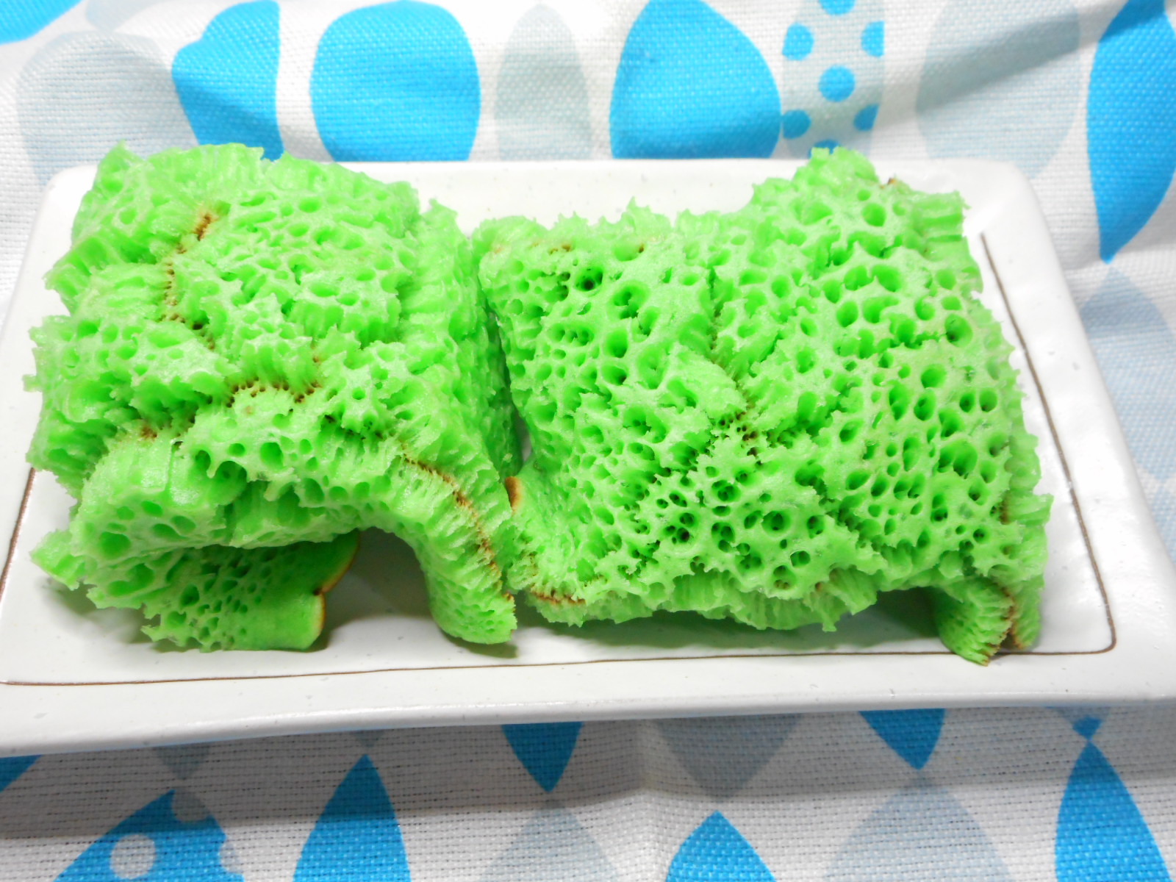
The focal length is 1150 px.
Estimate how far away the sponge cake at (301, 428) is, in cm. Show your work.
Edge pixels: (258, 150), (258, 649)
Physical size: about 9.4 cm
Size in the image = 649 - 150 = 499 px
Distance = focal length * physical size / size in the image = 1150 * 9.4 / 499 = 21.7 cm
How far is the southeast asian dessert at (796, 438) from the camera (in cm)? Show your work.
Edge pixels: (510, 499), (1049, 499)
Physical size: about 10.3 cm
Size in the image = 1049 - 510 = 539 px
Distance = focal length * physical size / size in the image = 1150 * 10.3 / 539 = 22.0 cm
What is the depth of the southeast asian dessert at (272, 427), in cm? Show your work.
Edge pixels: (252, 148), (252, 650)
Physical size: about 9.4 cm
Size in the image = 650 - 148 = 502 px
Distance = focal length * physical size / size in the image = 1150 * 9.4 / 502 = 21.5 cm
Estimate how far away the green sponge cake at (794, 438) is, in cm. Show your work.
Edge pixels: (510, 493), (1049, 497)
Physical size: about 10.3 cm
Size in the image = sqrt((1049 - 510)^2 + (497 - 493)^2) = 539 px
Distance = focal length * physical size / size in the image = 1150 * 10.3 / 539 = 22.0 cm
